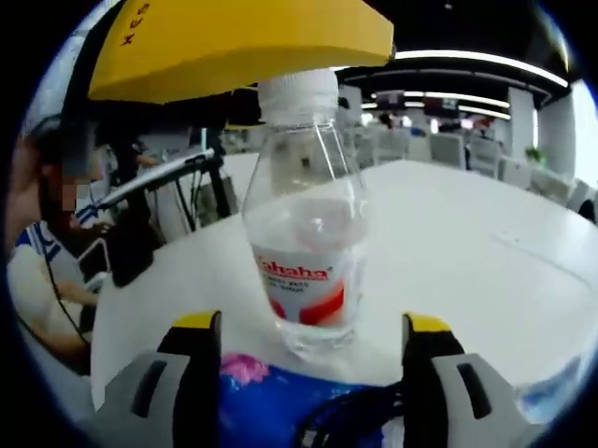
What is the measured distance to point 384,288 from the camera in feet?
0.616

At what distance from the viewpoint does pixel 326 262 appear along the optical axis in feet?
0.259

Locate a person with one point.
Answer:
[42, 233]

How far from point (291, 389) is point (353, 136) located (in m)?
2.953

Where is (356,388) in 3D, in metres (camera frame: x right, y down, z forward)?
(0.033, 0.110, 0.098)

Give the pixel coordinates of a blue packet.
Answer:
(266, 398)

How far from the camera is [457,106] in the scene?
195.1 centimetres

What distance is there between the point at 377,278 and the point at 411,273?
1.70 inches

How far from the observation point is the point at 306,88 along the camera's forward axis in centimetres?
6.0

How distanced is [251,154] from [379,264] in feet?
6.084

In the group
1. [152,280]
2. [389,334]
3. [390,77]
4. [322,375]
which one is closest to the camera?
[322,375]

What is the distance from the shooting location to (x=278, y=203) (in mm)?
77

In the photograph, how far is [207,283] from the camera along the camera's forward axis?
220mm

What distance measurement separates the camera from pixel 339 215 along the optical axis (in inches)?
2.93

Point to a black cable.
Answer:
(360, 411)

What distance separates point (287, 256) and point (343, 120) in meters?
3.395

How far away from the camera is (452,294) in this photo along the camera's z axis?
0.159 m

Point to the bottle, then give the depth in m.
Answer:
(304, 252), 0.077 m

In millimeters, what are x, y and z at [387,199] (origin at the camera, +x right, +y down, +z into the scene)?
(173, -62, 407)

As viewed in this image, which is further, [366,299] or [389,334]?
[366,299]

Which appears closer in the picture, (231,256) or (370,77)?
(231,256)
